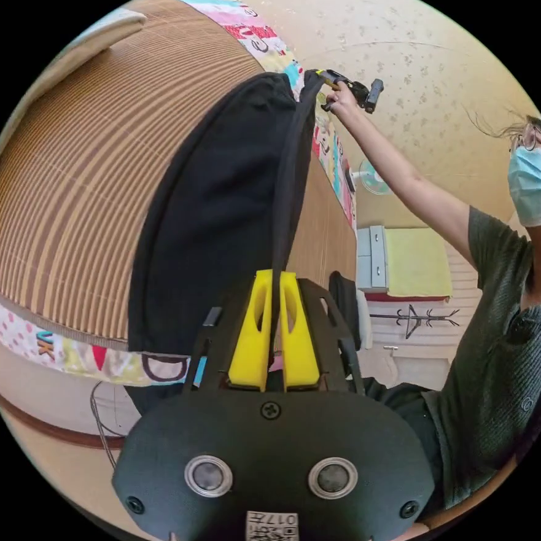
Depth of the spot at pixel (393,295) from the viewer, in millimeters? 1935 millimeters
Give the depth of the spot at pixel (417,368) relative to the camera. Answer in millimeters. 1692 millimeters
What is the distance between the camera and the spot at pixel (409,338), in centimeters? 189.4 centimeters
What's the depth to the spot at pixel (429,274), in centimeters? 174.4 centimeters
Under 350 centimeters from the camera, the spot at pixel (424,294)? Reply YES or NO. YES
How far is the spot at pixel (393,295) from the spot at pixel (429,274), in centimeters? 61.5 centimeters
